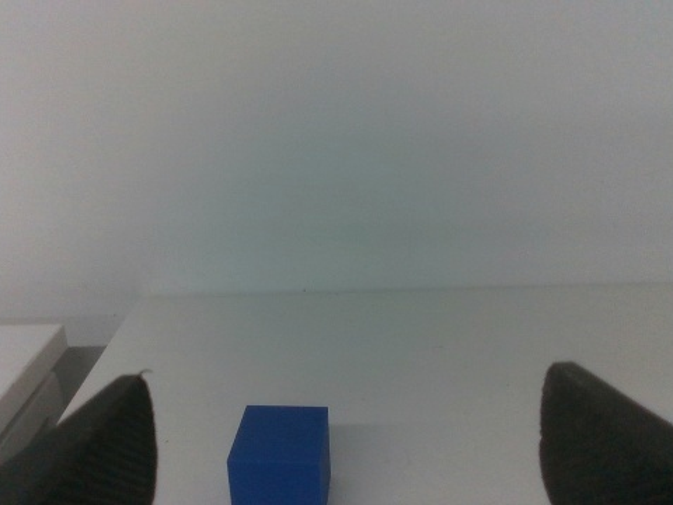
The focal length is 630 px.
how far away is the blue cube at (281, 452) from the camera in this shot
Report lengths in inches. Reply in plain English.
The depth at the blue cube at (281, 452) is 13.2 inches.
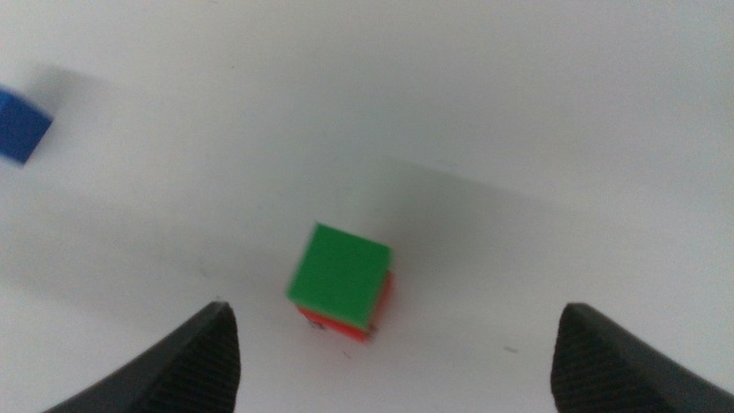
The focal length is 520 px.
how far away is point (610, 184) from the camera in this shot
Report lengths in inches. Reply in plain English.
The depth at point (610, 184) is 16.5 inches.
